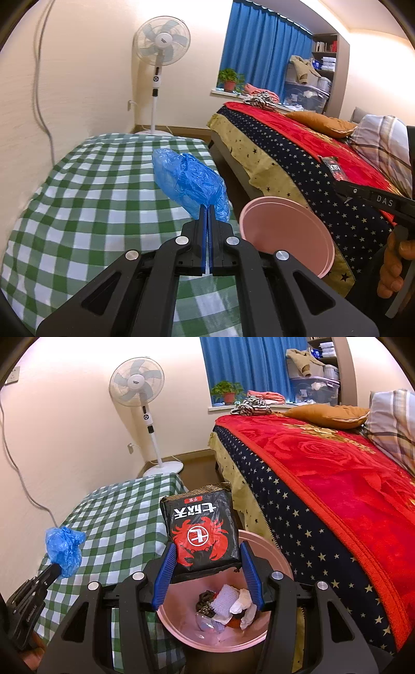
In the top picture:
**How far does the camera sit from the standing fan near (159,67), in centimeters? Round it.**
It's about 107 cm away.

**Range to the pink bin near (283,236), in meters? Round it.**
Estimated at 0.41 m.

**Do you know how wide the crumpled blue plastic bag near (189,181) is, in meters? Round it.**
About 0.04 m.

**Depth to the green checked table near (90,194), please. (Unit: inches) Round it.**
I'd estimate 11 in.

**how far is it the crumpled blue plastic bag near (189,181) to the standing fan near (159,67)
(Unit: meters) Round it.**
They're about 1.32 m apart.

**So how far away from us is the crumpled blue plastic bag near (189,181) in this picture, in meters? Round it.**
Maybe 0.13 m.

